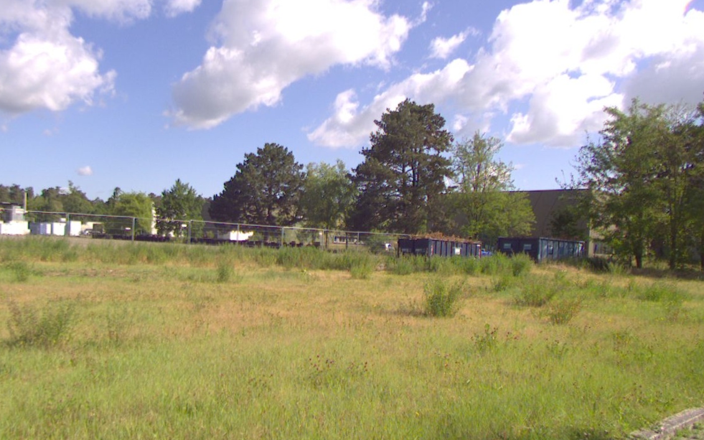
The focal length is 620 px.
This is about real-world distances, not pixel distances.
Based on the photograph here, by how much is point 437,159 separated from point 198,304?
67117 mm

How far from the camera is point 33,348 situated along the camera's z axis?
665 cm

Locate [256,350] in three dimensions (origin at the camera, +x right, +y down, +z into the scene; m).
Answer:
(-1.19, 1.57, 7.58)

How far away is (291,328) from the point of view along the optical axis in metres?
9.83

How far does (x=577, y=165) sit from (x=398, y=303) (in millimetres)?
30970

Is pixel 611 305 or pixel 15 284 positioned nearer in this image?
pixel 15 284

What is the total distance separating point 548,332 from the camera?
11777 mm

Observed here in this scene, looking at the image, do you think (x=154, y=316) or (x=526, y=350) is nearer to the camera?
(x=526, y=350)

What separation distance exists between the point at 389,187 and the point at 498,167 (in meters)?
13.3

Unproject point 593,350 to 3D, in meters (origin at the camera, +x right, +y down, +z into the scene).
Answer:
(3.32, 1.77, 9.22)

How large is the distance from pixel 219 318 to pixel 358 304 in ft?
13.8

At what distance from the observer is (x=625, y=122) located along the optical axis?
3939cm

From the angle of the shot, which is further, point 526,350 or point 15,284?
point 15,284

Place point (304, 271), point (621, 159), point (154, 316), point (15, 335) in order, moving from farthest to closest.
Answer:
point (621, 159), point (304, 271), point (154, 316), point (15, 335)

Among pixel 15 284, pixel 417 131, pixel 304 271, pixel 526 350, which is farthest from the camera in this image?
pixel 417 131

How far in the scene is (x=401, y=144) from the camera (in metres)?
76.4

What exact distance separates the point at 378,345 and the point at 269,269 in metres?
16.2

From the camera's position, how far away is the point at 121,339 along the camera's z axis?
295 inches

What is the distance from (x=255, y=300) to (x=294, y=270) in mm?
10851

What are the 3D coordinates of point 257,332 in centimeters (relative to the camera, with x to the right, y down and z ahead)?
(-148, 168, 947)

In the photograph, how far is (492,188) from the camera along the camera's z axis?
72072 millimetres

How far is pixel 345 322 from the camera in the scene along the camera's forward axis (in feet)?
32.7

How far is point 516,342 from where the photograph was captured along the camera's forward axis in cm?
916
